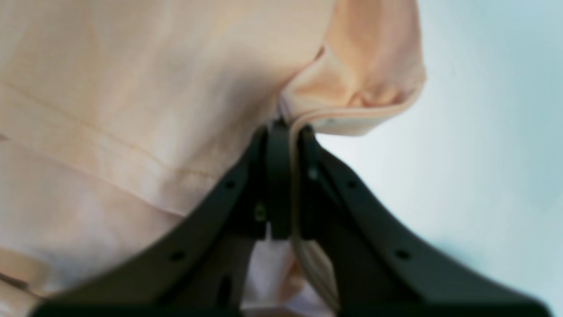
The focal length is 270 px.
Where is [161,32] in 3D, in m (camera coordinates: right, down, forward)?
(-0.061, -0.064, 0.140)

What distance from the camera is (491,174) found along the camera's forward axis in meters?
0.162

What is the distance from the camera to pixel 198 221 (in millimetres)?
71

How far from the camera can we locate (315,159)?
0.094m

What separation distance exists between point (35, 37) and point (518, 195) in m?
0.292

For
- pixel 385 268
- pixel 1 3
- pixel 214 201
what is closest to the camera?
pixel 385 268

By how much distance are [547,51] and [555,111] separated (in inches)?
1.45

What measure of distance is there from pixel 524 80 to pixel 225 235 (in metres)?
0.193

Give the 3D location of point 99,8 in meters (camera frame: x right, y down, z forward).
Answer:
(-0.092, -0.076, 0.139)

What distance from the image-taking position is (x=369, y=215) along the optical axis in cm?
6.9

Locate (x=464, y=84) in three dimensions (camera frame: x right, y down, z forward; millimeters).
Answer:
(108, -43, 155)

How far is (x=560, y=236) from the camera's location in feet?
0.554

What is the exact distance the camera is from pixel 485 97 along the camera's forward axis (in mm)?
155

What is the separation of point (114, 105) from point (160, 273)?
122 millimetres

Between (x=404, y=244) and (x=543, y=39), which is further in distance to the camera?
(x=543, y=39)

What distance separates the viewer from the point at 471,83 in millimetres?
154

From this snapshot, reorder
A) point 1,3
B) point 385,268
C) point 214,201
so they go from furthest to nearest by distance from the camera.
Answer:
1. point 1,3
2. point 214,201
3. point 385,268

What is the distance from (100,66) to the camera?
0.143 m

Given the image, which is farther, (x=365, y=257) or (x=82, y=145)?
(x=82, y=145)

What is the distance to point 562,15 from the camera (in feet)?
0.496

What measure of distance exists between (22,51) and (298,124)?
149mm

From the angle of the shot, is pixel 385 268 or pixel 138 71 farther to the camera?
pixel 138 71
